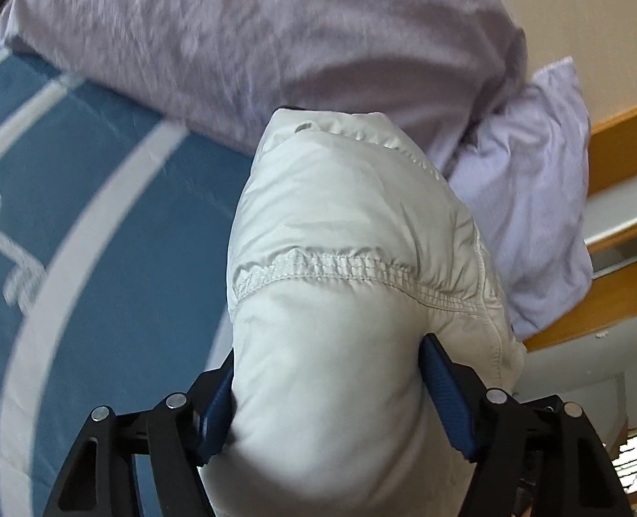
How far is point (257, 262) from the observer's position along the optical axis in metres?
0.098

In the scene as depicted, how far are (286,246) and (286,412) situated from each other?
0.173 ft

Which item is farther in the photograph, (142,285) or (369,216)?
(142,285)

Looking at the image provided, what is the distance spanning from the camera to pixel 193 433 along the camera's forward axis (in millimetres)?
65

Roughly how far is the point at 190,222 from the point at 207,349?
10.0 cm

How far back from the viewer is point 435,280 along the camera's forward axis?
0.110 metres

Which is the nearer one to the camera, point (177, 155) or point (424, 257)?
point (424, 257)

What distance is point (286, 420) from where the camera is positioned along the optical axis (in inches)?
2.80

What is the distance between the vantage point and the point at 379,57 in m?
0.190

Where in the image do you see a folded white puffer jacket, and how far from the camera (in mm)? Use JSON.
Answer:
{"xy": [348, 208], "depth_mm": 99}

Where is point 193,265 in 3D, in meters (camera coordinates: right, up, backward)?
(-0.096, -0.005, -0.205)

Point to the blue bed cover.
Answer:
(84, 162)

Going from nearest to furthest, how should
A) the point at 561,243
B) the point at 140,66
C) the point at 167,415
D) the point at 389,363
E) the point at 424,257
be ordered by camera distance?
the point at 167,415 → the point at 389,363 → the point at 424,257 → the point at 140,66 → the point at 561,243

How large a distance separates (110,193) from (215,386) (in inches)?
7.03

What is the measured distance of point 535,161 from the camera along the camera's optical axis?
282 millimetres

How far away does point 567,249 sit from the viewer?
345 millimetres

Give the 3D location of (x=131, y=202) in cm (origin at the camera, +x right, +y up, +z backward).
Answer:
(-14.3, 4.3, -18.2)

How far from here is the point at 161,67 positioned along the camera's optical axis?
0.177 m

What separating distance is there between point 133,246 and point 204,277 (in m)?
0.061
